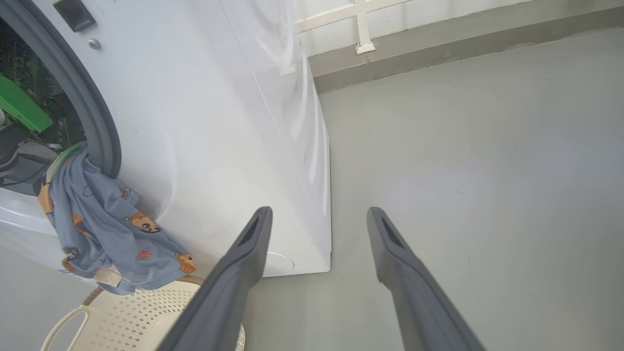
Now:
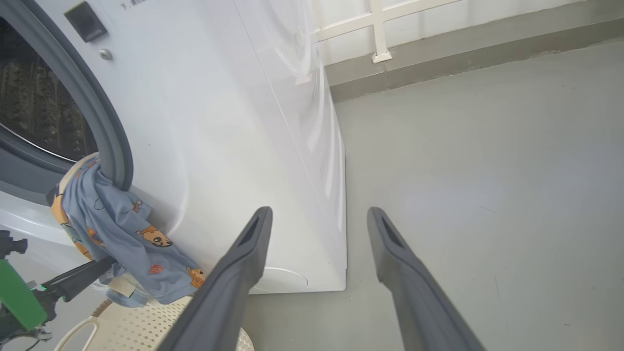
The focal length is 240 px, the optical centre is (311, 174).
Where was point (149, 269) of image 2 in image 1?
[138, 255]
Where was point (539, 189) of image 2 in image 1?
[509, 174]
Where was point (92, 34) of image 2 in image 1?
[81, 24]
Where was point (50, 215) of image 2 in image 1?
[36, 205]
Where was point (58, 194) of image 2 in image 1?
[45, 183]
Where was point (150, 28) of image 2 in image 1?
[139, 19]
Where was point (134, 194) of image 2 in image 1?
[123, 182]
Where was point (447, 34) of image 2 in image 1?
[428, 26]
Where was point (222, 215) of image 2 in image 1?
[210, 200]
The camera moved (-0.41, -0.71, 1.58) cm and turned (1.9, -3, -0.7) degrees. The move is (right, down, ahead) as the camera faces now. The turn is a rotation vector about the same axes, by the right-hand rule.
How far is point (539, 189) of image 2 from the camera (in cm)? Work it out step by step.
Same point in image 1: (509, 174)
Lens distortion: too large to triangulate
Depth ≈ 39.9 cm
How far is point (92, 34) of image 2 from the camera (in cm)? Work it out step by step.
Same point in image 1: (81, 24)
Lens distortion: too large to triangulate
Depth ≈ 15.3 cm
